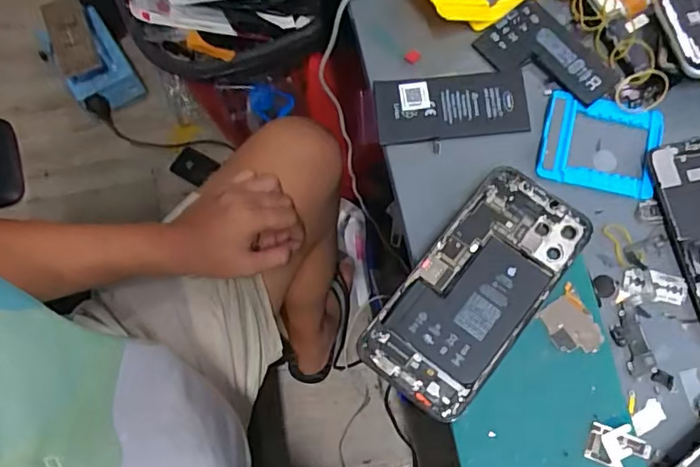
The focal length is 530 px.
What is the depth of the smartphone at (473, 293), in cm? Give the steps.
Edge pixels: (548, 191), (398, 392)
Physical span across the line of sight ~ 15.9 cm
Span in the image = sqrt((548 - 398)**2 + (392 - 191)**2) = 251 px
Depth = focal length * physical span / span in the image = 530 * 15.9 / 251 = 33.6 cm
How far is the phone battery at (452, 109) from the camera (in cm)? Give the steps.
Edge pixels: (375, 114), (526, 99)
Physical span across the line of sight ~ 11.0 cm
Span in the image = sqrt((526 - 375)**2 + (114 - 99)**2) = 152 px
Depth = focal length * physical span / span in the image = 530 * 11.0 / 152 = 38.4 cm
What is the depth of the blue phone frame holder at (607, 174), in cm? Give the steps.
Edge pixels: (544, 120), (662, 143)
Physical span across the line of sight ~ 8.6 cm
Span in the image = sqrt((662 - 544)**2 + (143 - 120)**2) = 120 px
Depth = focal length * physical span / span in the image = 530 * 8.6 / 120 = 38.0 cm
